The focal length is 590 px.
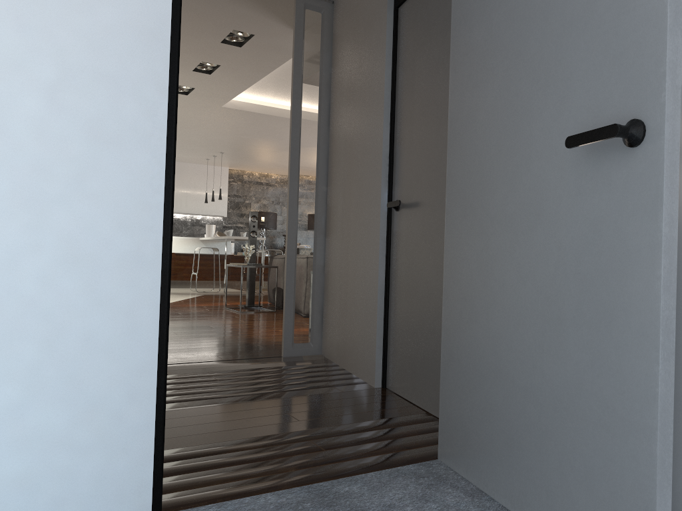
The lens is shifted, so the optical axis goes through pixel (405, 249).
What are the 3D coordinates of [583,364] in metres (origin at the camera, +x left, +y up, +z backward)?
(-0.41, -0.27, -1.36)

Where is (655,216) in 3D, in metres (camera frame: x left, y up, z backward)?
(-0.50, 0.07, -1.18)

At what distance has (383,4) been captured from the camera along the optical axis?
3.20 metres

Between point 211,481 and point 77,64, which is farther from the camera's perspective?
point 211,481

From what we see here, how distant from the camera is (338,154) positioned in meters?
3.91

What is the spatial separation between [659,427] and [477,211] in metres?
0.86

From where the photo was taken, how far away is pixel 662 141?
117cm

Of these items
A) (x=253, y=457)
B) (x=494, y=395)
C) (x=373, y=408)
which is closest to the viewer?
(x=494, y=395)

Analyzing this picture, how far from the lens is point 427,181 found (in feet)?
8.92

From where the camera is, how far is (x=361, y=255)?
3.39 meters

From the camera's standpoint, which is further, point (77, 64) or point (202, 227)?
point (202, 227)

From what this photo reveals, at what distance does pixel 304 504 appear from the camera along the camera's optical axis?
161 cm

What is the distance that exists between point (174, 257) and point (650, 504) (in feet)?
36.9

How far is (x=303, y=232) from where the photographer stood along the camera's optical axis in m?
4.05

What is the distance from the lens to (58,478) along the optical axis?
1344mm

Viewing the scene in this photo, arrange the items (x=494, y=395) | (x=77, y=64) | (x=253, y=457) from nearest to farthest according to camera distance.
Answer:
(x=77, y=64) → (x=494, y=395) → (x=253, y=457)

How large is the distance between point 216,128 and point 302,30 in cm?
489

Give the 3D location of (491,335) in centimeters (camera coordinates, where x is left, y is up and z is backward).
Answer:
(-25, -25, -172)

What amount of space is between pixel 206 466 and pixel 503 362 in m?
1.01

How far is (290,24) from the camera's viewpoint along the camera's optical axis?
458 cm

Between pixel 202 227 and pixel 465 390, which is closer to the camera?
pixel 465 390

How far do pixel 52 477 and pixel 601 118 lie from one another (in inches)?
58.9

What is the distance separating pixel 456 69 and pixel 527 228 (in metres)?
0.71
